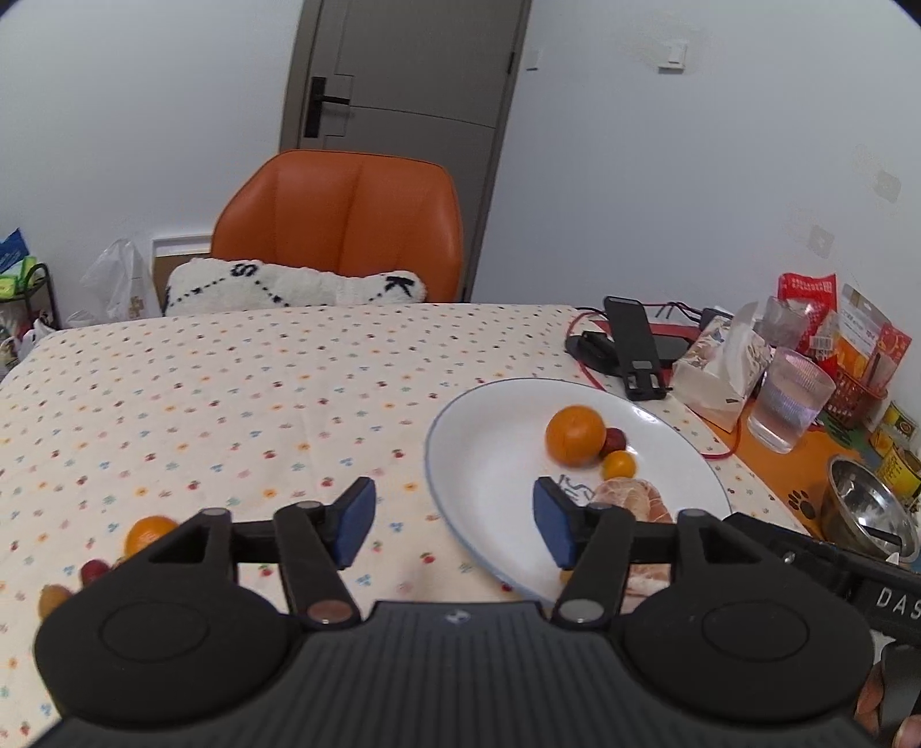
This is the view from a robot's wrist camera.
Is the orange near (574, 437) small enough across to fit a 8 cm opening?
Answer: yep
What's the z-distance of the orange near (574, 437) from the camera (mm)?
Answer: Approximately 281 mm.
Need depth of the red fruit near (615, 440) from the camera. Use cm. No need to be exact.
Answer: It's roughly 30 cm from the lens.
